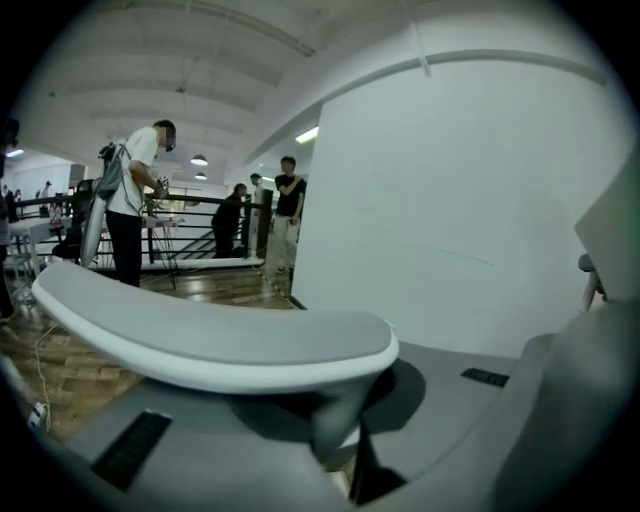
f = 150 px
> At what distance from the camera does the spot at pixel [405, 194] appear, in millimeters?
697 mm
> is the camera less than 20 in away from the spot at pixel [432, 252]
No
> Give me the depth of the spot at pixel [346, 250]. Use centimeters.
99.3 cm
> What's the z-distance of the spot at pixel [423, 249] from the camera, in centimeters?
64.5 cm
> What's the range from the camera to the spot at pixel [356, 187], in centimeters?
92.0 cm
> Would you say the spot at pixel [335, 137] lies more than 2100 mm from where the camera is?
No
